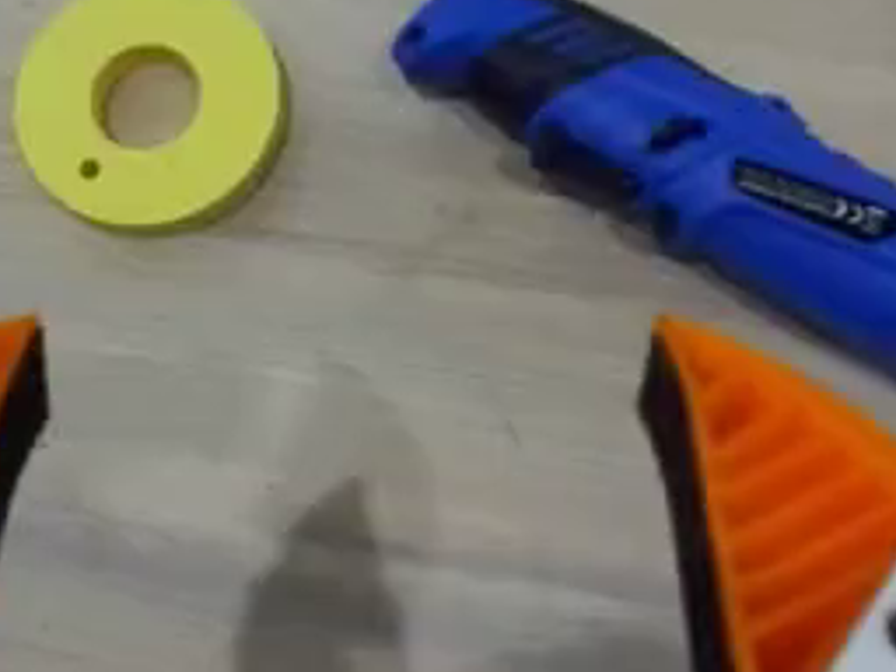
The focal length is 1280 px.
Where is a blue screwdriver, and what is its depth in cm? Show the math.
Pixel: (680, 148)
Edge pixels: (725, 277), (808, 130)
Span in pixels = sqrt((808 - 725)^2 + (277 - 130)^2) = 169 px
Real span ≈ 4.9 cm
Depth = focal length * real span / span in pixels = 1280 * 4.9 / 169 = 37.1 cm
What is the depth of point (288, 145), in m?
0.432
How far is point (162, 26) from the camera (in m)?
0.431
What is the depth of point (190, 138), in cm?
41.9
